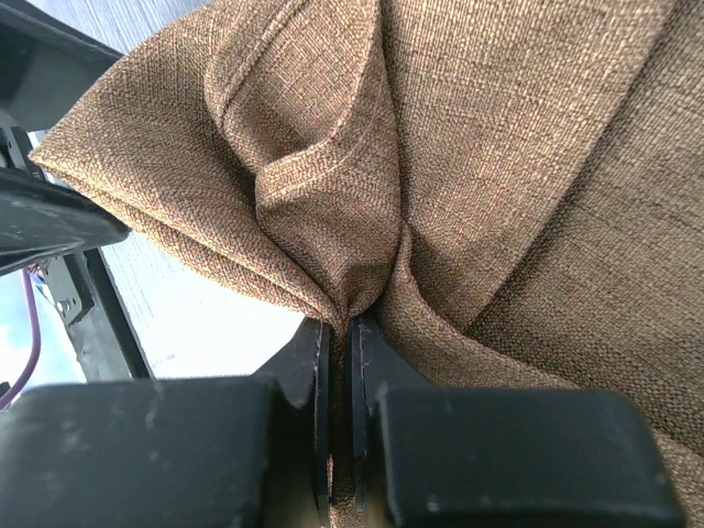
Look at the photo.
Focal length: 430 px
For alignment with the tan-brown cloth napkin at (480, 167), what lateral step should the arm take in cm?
right 3.5 cm

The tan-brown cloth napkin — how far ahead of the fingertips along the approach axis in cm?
0.7 cm

